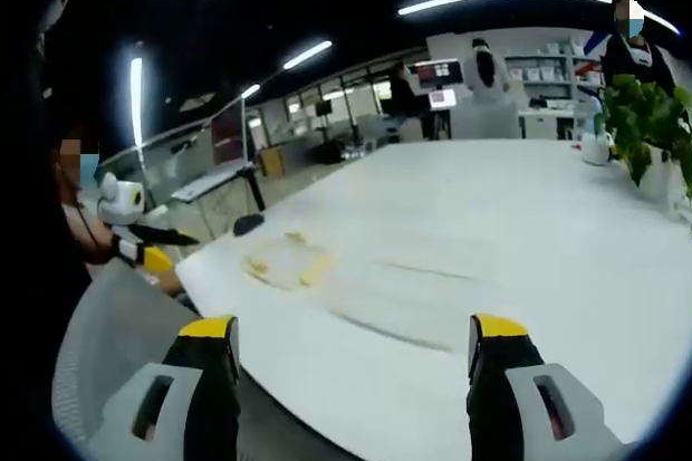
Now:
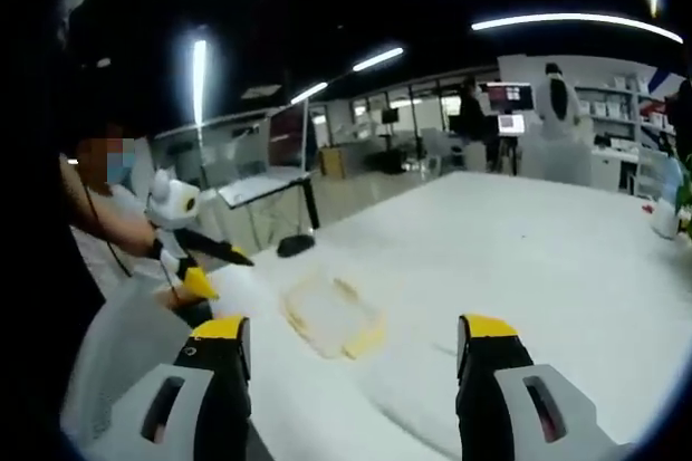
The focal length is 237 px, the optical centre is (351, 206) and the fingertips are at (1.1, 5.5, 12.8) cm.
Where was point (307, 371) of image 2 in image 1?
[272, 303]
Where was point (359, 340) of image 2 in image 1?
[313, 272]
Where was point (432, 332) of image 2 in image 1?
[382, 257]
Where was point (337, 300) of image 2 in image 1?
[290, 251]
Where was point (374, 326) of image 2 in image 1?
[325, 261]
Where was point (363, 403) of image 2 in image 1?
[322, 315]
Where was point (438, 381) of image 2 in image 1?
[391, 289]
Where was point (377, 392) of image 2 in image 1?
[336, 305]
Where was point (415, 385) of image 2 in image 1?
[369, 294]
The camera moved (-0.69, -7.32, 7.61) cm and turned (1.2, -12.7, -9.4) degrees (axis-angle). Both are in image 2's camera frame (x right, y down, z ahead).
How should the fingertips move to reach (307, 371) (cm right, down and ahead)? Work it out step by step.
Match in image 1: (272, 303)
Lens distortion: too large to triangulate
Depth ≈ 23.8 cm
Right of the camera ≈ -5.4 cm
Down from the camera ≈ 20.3 cm
From the fingertips = (right, down, depth) - fingertips = (-5.4, 20.3, 23.8) - (1.1, 5.5, 12.8) = (-6.5, 14.8, 11.0) cm
If I closed now, would that point be between the fingertips? no
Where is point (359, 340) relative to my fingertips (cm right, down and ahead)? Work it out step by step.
Match in image 1: (313, 272)
Lens distortion: too large to triangulate
Depth ≈ 28.0 cm
Right of the camera ≈ 1.1 cm
Down from the camera ≈ 17.8 cm
From the fingertips = (right, down, depth) - fingertips = (1.1, 17.8, 28.0) - (1.1, 5.5, 12.8) = (0.0, 12.3, 15.2) cm
If I closed now, would that point be between the fingertips? no
